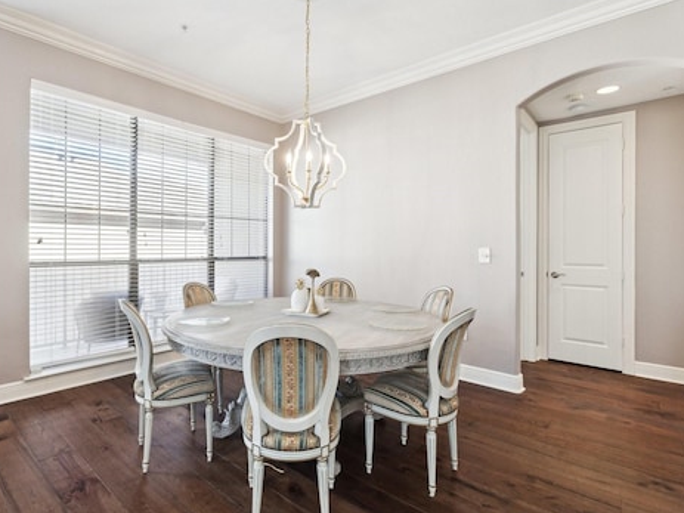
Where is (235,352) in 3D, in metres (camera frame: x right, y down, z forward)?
(-0.50, 0.44, 1.72)

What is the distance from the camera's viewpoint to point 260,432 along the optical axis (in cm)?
161

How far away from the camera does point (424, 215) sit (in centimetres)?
398

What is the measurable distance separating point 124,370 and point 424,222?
10.7 ft

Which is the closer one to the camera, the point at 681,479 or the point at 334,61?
the point at 681,479

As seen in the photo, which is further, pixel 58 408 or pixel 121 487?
pixel 58 408

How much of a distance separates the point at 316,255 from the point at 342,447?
269 cm

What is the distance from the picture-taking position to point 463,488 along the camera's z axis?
80.7 inches

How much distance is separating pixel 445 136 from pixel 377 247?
127cm

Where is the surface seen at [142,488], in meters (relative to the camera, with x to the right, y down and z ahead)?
(-1.02, 1.18, 1.82)

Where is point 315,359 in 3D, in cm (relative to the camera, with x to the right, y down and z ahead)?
(-12, 42, 158)

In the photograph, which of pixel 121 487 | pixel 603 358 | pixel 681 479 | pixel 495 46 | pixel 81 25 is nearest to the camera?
pixel 121 487

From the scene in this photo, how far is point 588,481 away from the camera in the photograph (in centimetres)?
221

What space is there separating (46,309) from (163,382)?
1.72m

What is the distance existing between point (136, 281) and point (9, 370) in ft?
4.05

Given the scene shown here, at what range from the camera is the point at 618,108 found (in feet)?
14.3

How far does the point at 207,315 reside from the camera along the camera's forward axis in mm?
2423

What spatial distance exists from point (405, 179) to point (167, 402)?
3.06 metres

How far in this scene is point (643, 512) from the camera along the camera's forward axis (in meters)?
1.97

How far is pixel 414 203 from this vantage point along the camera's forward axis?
13.3ft

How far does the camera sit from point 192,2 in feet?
8.92

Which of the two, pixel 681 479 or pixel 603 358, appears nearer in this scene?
pixel 681 479

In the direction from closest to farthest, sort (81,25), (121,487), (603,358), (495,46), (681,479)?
1. (121,487)
2. (681,479)
3. (81,25)
4. (495,46)
5. (603,358)
